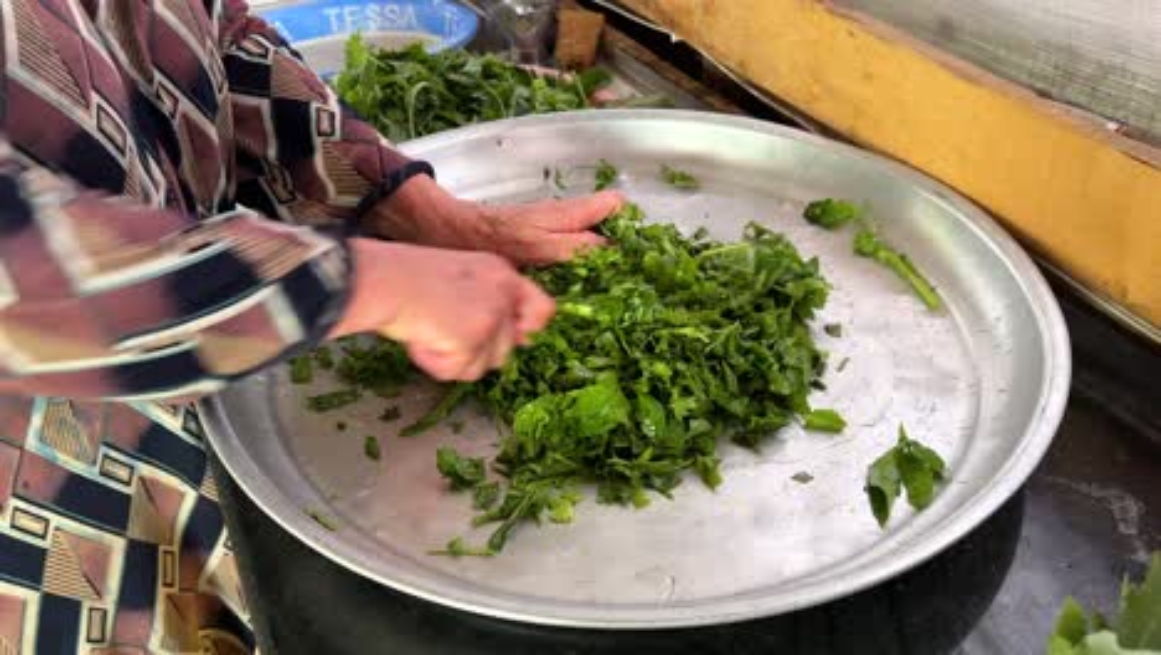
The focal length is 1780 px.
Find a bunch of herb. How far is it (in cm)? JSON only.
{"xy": [653, 370], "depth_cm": 121.1}
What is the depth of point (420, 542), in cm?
115.9
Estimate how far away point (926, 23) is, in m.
1.39
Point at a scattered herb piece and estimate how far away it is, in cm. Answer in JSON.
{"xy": [904, 475], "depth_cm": 115.5}
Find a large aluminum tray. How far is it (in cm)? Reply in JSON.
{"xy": [755, 507], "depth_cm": 116.3}
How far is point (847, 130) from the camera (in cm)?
144.8
